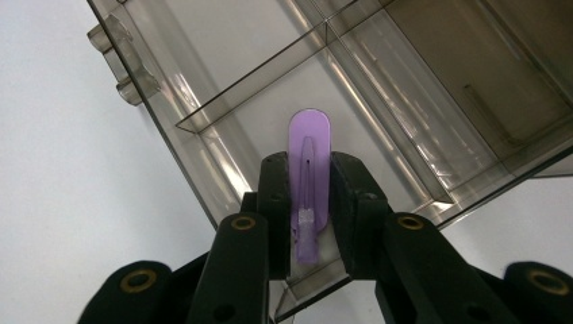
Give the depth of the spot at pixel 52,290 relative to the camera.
12.5 cm

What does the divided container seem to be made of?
It seems to be made of clear plastic.

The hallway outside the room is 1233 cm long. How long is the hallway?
The hallway is 1233 cm long.

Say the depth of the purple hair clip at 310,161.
9.2 cm

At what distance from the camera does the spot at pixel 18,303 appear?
12.7 cm

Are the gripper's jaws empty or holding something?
Holding something.

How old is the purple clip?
Can't tell from the photo.

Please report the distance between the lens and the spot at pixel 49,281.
12.6 cm

